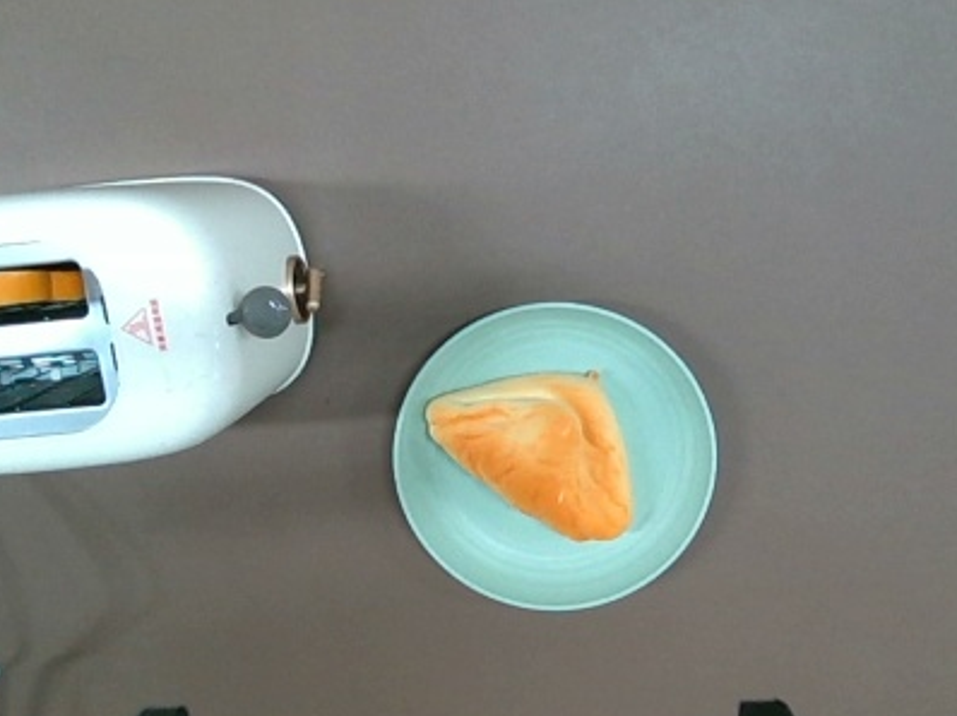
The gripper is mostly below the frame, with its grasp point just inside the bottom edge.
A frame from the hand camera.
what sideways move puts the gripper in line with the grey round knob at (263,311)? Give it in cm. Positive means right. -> -11.7
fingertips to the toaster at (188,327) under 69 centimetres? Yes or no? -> Yes
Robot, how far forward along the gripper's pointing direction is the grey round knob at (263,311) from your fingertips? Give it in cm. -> 28.6
